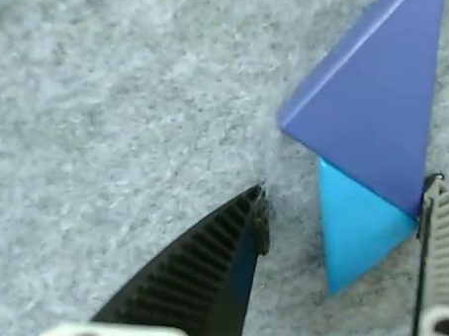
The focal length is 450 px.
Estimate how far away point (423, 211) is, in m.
0.108
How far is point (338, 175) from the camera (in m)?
0.104
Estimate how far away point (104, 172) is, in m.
0.111
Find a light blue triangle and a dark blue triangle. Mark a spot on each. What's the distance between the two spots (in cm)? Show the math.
Light blue triangle: at (357, 230), depth ≈ 11.3 cm
Dark blue triangle: at (377, 101), depth ≈ 9.4 cm
Difference in the image plane ≈ 3.2 cm
Depth difference = 11.3 - 9.4 = 1.9 cm
Straight-line distance = √(difference in the image plane² + depth difference²) = √(3.2² + 1.9²) = 3.7 cm
